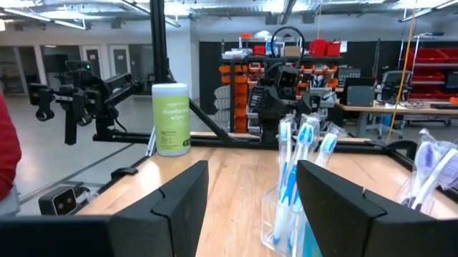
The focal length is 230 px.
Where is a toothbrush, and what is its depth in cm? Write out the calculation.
Position in the image: (444, 175)
Opposite edges: (430, 176), (445, 187)
Apparent span = √((445 - 430)² + (187 - 176)²) = 19 px
True span ≈ 1.9 cm
Depth = focal length · true span / apparent span = 230 · 1.9 / 19 = 23.0 cm
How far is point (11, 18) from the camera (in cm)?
477.8
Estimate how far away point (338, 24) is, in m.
4.59
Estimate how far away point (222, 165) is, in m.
0.63
